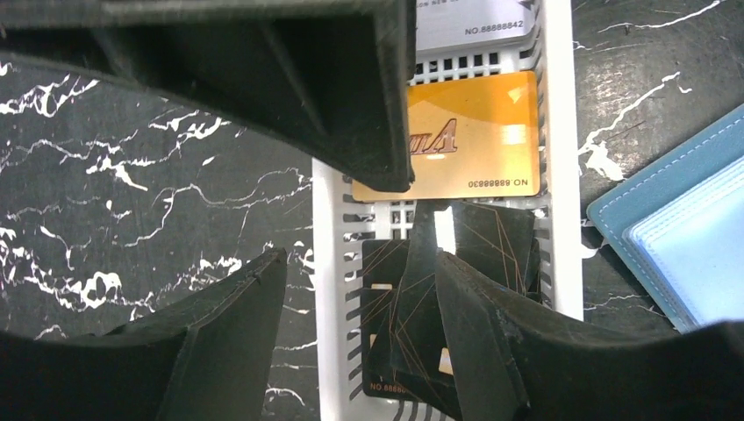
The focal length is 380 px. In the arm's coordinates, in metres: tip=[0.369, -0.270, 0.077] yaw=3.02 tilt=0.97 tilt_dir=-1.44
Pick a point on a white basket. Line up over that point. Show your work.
White basket: at (347, 221)
Where the gripper would land: (391, 252)
Gap right in the picture: about -0.020 m
Gap up in the picture: about 0.017 m
Picture right, in the arm's axes = (cos(yaw), sin(yaw)) = (cos(3.02), sin(3.02)) = (-0.993, 0.121)
Picture up, in the arm's axes = (-sin(yaw), cos(yaw)) = (-0.121, -0.993)
Move = gap right * picture right + gap up * picture up = -0.020 * (-0.993, 0.121) + 0.017 * (-0.121, -0.993) = (0.018, -0.019) m
New position = tip + move = (0.369, -0.270) + (0.018, -0.019) = (0.387, -0.289) m
Length of the move = sqrt(0.018^2 + (-0.019)^2) = 0.026 m
Lined up already (within 0.02 m)? 0.026 >= 0.02, so no
